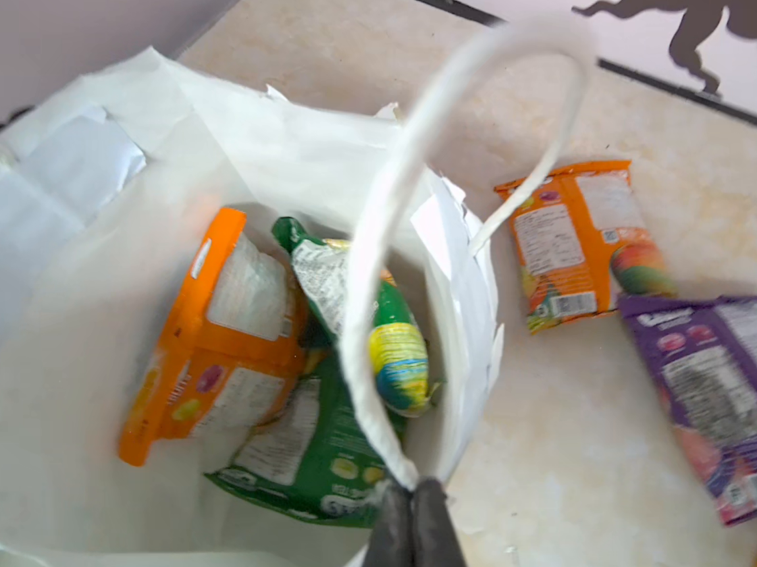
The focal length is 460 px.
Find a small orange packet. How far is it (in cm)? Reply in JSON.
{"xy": [581, 246], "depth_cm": 39.2}
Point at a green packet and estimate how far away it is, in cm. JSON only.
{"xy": [313, 464], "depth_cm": 31.7}
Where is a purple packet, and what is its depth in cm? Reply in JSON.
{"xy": [721, 400], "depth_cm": 32.2}
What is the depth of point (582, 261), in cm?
38.6
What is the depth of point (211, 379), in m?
0.273
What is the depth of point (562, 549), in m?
0.325
